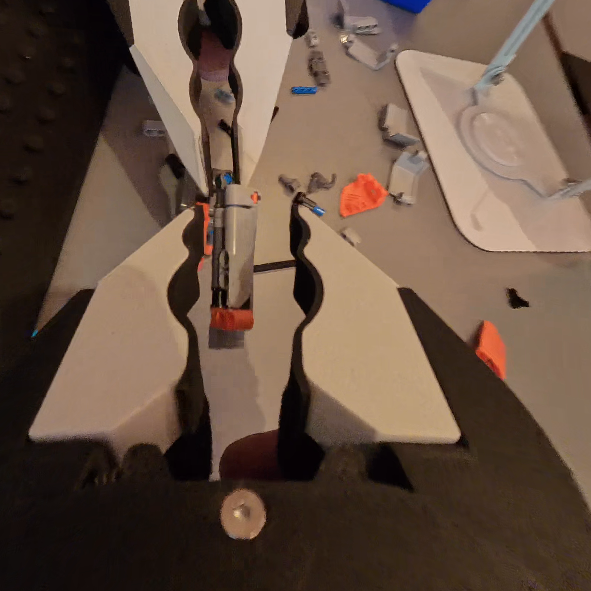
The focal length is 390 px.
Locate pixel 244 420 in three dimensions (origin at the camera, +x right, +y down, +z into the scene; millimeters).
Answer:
(-30, 65, 218)

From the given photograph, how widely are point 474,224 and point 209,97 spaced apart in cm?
24.0

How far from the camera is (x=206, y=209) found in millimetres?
224

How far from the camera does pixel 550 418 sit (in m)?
0.307

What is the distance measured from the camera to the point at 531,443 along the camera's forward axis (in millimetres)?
71

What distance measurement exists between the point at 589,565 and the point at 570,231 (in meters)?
0.401

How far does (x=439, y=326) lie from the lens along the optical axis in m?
0.089

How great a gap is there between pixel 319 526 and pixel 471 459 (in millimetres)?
28

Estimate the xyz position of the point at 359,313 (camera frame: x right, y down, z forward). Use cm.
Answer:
(1.3, 0.3, 9.0)

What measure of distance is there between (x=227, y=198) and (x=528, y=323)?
0.280 metres

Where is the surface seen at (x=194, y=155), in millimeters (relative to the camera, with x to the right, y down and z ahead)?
(-41, -57, 144)

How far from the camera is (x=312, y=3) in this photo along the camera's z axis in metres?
0.359

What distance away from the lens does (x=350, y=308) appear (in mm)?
91

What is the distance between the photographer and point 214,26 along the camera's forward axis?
0.545 feet

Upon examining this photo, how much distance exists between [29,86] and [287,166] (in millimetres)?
176

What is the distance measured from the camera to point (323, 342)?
3.23 inches

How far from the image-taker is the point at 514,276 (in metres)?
0.342
